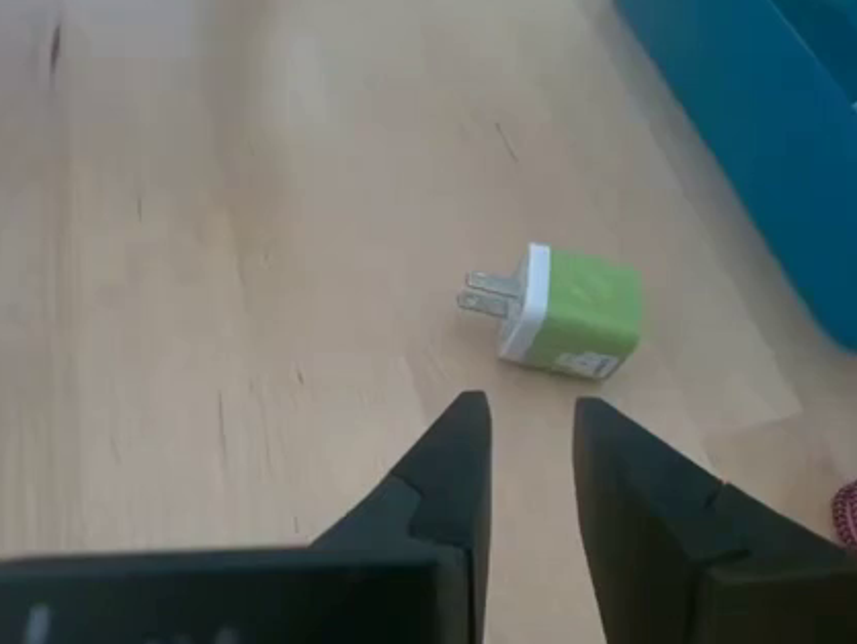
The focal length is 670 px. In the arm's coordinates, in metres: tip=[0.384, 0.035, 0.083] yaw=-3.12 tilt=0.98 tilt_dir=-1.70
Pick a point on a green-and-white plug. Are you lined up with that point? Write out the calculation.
Green-and-white plug: pixel (573, 310)
Where the gripper would land if it went straight down: (448, 575)
Offset right in the picture ≈ 0.030 m
Offset up in the picture ≈ 0.071 m
Picture right, in the arm's axes = (cos(yaw), sin(yaw)) = (cos(-3.12), sin(-3.12)) = (-1.000, -0.022)
Picture up, in the arm's axes = (-sin(yaw), cos(yaw)) = (0.022, -1.000)
Move = offset right × picture right + offset up × picture up = 0.030 × (-1.000, -0.022) + 0.071 × (0.022, -1.000) = (-0.028, -0.072) m
Goal = tip + move = (0.384, 0.035) + (-0.028, -0.072) = (0.356, -0.037) m
Length of the move = √((-0.028)² + (-0.072)²) = 0.077 m
Lined up (within 0.02 m)? 0.077 ≥ 0.02, so no
